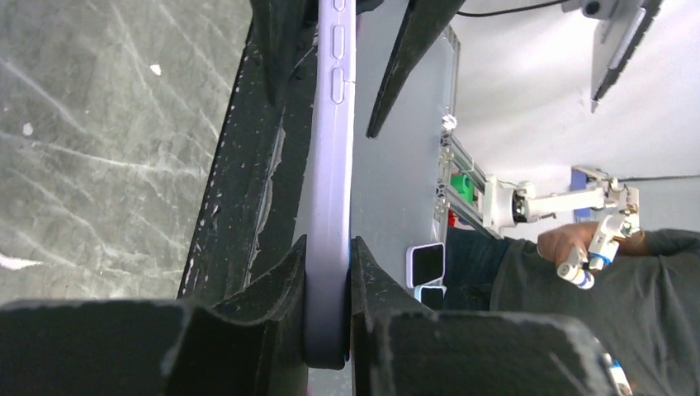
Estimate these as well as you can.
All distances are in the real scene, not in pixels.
1. what is distance between the point at x=379, y=143 and the point at x=506, y=167
Answer in a sentence.
The real-world distance between the point at x=379, y=143 and the point at x=506, y=167 is approximately 1720 millimeters.
2. Looking at this photo, is the point at x=379, y=143 farther from the camera than the point at x=48, y=113? Write 1 for yes and 0 for no.
1
3. The point at x=558, y=31 is how far from the camera? Answer in a sentence.
Relative to the camera, the point at x=558, y=31 sits at a depth of 1009 millimeters.
4. From where this photo was taken, how far away is the point at x=506, y=167? Answer in a sentence.
Measured from the camera, the point at x=506, y=167 is 2074 millimeters away.
5. From the point at x=558, y=31, how far is the point at x=260, y=161? Answer in a sentence.
The point at x=558, y=31 and the point at x=260, y=161 sit about 1031 millimeters from each other.
6. Say the depth of the point at x=284, y=30. Answer in a sentence.
The camera depth at the point at x=284, y=30 is 128 millimeters.
7. Depth reading at the point at x=671, y=53? Answer in a sentence.
The image puts the point at x=671, y=53 at a depth of 1038 millimeters.
8. Along the viewing direction, how far away is the point at x=260, y=161? Answer in a sentence.
The z-distance from the camera to the point at x=260, y=161 is 389 millimeters.
